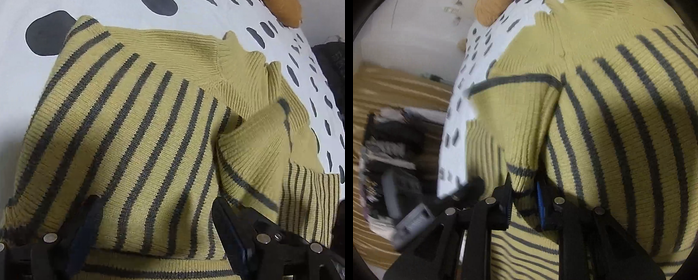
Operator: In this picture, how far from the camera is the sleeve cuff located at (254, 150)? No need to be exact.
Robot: 15 centimeters
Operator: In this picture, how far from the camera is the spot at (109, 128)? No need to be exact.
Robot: 13 centimeters
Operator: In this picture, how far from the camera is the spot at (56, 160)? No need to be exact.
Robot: 10 centimeters
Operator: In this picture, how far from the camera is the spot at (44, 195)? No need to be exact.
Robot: 9 centimeters
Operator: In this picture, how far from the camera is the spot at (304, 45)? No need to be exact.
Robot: 73 centimeters
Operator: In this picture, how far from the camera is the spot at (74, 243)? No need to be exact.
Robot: 7 centimeters
